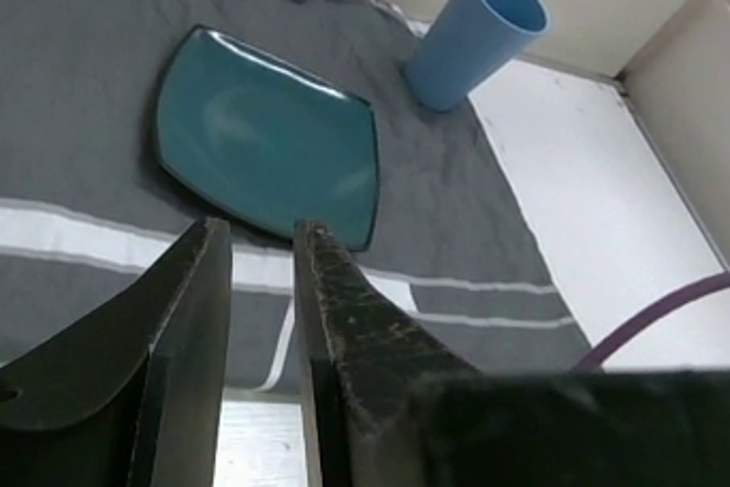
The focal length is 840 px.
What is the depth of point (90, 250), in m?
0.505
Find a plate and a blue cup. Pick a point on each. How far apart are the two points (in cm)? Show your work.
Plate: at (257, 135), depth: about 62.8 cm
Blue cup: at (494, 13), depth: about 70.4 cm
Gap across the image: about 22.2 cm
Depth gap = 70.4 - 62.8 = 7.6 cm
Total distance = sqrt(gap across the image^2 + depth gap^2) = sqrt(22.2^2 + 7.6^2) = 23.5 cm
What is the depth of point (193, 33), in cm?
66.2
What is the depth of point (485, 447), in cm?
3.2
